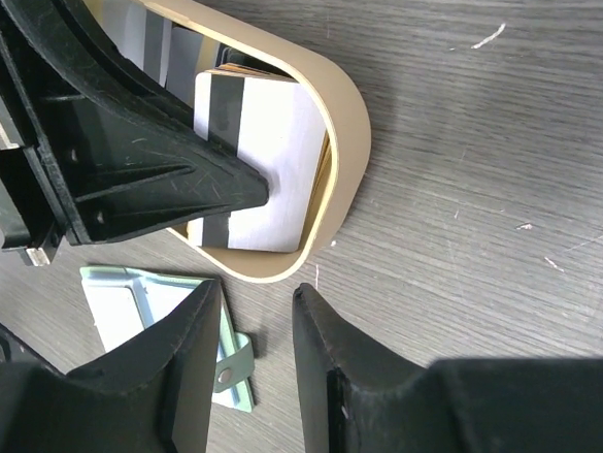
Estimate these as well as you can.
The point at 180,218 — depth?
around 18.8 centimeters
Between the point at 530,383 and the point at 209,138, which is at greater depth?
the point at 209,138
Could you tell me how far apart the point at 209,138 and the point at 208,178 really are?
around 1.6 centimeters
